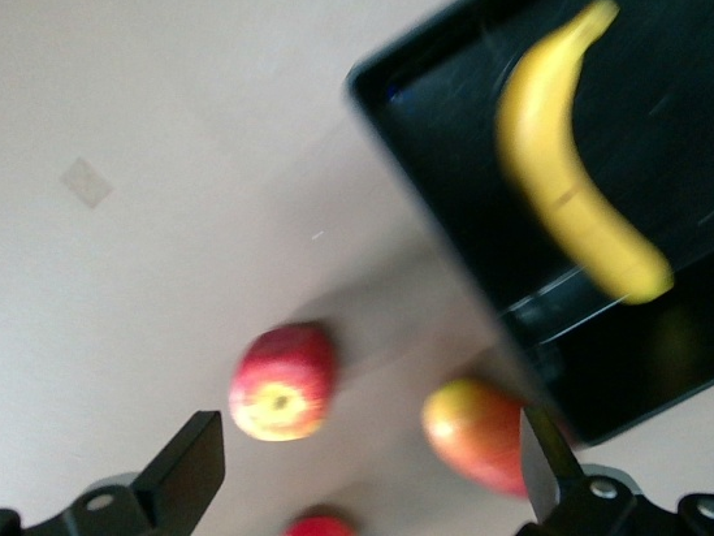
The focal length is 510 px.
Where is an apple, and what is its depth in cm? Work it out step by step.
Position in the image: (284, 383)
Opposite edges: (284, 325), (284, 440)
Size in pixels = 440 - 325 = 115 px
Actual size: about 7.5 cm
Depth = focal length * actual size / size in pixels = 510 * 7.5 / 115 = 33.3 cm
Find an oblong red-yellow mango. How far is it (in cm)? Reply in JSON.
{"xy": [475, 435], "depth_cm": 33.8}
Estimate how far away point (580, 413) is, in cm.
29.9
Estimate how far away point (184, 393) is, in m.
0.381
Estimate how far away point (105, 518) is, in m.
0.098
